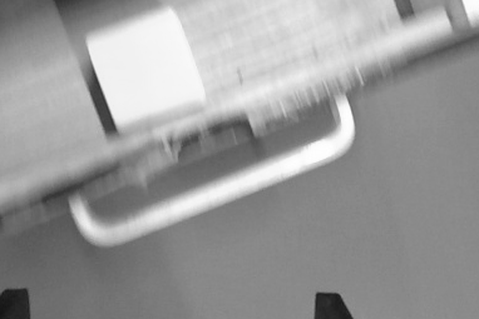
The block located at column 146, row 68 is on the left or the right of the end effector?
left
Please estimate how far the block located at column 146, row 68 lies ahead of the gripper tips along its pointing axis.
3.9 inches
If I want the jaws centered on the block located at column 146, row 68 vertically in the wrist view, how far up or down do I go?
up: 3.2 inches
